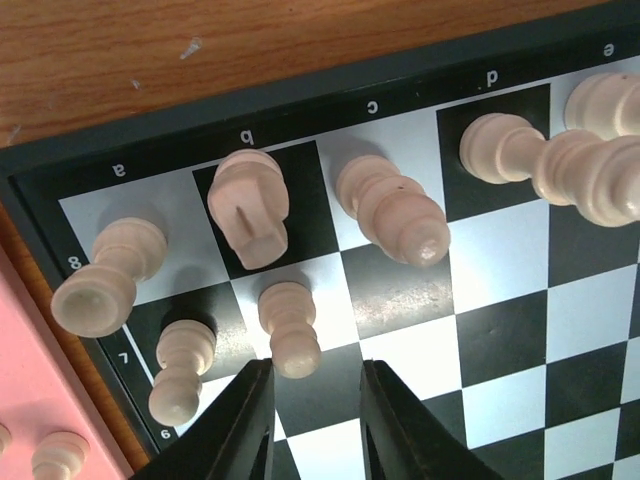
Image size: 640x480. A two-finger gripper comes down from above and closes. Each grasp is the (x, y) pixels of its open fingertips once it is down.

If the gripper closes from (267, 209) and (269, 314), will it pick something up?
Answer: No

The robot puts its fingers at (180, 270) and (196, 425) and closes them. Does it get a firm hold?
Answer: No

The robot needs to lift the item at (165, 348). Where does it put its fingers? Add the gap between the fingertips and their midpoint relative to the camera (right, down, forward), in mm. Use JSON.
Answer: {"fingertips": [[118, 347], [246, 366]], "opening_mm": 35, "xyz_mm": [-36, 32, 108]}

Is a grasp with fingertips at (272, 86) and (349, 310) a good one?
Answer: No

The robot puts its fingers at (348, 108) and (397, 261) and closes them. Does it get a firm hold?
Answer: Yes

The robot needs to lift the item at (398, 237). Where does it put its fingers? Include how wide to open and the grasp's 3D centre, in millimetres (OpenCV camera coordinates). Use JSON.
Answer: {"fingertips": [[297, 226], [449, 167]], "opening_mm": 39, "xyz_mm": [14, -11, 93]}

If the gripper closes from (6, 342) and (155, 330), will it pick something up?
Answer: No

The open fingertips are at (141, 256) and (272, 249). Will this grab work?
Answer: No

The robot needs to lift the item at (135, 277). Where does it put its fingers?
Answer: [[46, 258], [204, 252]]

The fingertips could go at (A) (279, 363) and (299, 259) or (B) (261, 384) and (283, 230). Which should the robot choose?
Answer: A

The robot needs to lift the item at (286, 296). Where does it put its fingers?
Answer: [[232, 305], [345, 311]]

